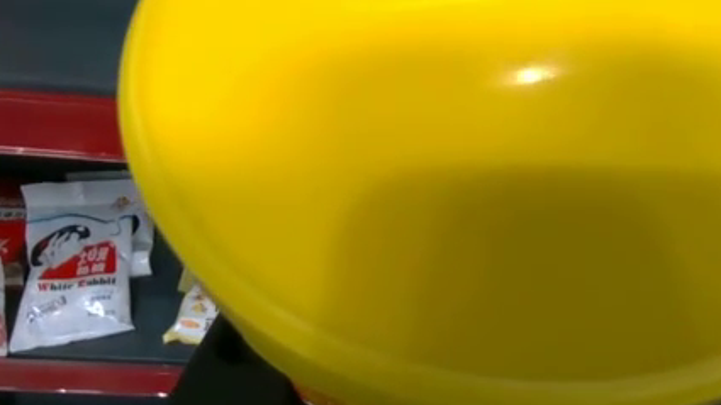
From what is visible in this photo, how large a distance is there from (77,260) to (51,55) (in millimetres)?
406

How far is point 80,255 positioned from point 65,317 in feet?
0.256

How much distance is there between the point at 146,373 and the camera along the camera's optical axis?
0.675 meters

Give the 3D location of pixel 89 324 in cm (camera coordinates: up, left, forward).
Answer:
(-14.7, 32.5, 68.1)

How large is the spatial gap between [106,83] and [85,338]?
1.436ft

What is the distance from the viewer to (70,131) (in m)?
0.352

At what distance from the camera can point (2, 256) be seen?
27.67 inches

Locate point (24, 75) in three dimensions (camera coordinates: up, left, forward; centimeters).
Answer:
(7.8, 20.5, 35.3)

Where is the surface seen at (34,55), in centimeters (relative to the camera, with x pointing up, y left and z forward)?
(9.4, 20.8, 36.9)

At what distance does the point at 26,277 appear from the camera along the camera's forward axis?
70.9cm

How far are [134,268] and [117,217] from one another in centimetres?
7.3

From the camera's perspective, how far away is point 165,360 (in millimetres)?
674

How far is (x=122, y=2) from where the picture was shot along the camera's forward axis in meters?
0.418

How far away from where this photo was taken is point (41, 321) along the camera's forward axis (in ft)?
2.227

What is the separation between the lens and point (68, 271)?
0.699m

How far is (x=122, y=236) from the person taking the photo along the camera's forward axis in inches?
28.56
